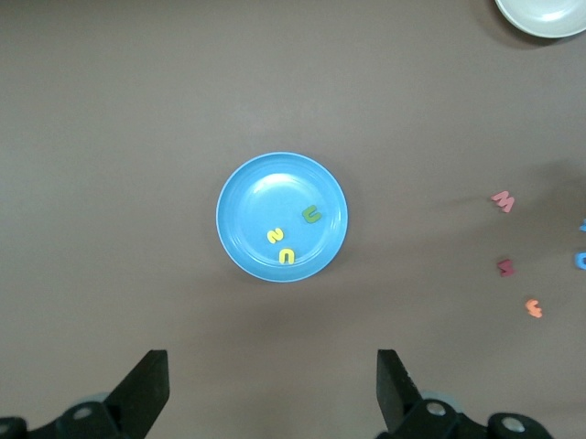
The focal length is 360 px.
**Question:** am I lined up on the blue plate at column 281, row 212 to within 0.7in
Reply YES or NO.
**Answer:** NO

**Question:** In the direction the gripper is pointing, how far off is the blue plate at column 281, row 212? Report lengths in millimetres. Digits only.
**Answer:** 394

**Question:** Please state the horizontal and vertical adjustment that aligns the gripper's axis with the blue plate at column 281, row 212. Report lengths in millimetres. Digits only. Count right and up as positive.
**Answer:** (-13, 45)

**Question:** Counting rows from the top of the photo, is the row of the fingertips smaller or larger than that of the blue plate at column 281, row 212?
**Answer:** larger

